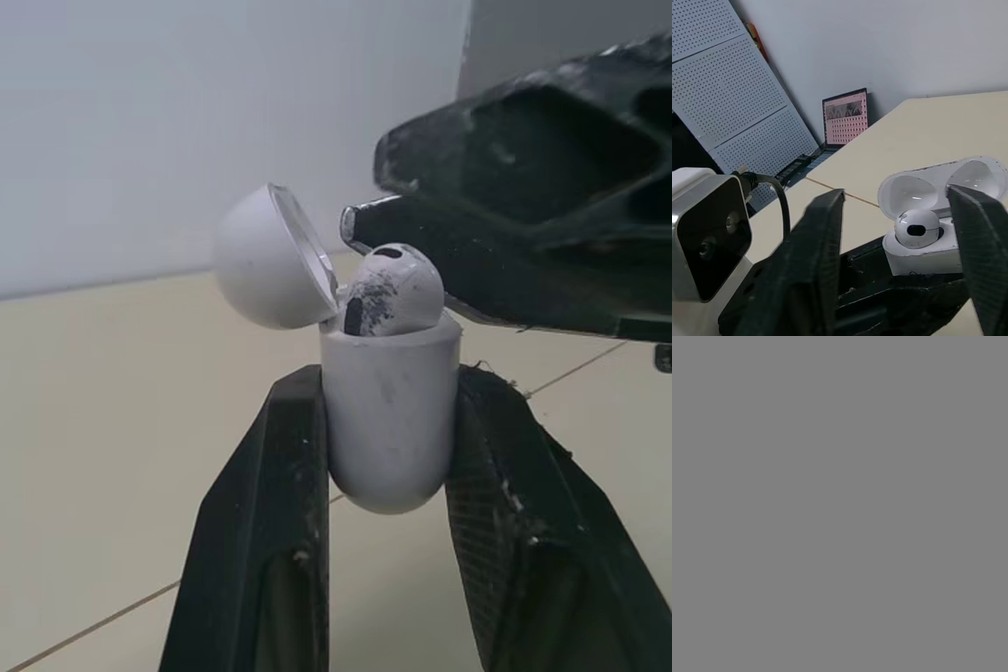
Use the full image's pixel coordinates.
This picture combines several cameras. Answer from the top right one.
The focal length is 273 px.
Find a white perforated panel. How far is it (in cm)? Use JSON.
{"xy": [712, 70], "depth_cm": 115.8}
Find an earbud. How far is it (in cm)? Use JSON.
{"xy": [918, 225], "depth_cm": 9.8}
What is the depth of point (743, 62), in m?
1.219
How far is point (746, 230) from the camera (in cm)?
13.2
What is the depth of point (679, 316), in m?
0.104
